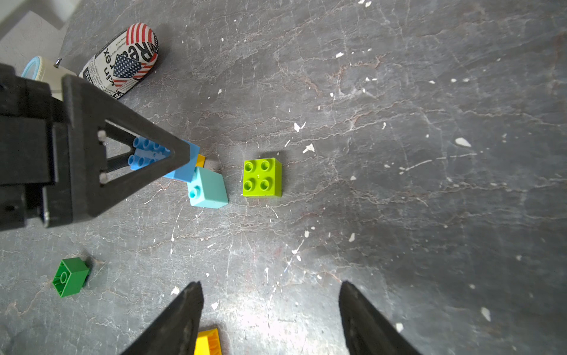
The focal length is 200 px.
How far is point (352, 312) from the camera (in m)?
0.08
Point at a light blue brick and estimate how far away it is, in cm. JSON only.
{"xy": [208, 190], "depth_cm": 18.7}
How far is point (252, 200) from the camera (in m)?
0.20
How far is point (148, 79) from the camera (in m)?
0.29
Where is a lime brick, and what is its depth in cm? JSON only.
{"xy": [262, 177], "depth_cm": 17.4}
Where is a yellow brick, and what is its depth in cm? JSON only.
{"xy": [208, 341], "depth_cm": 17.4}
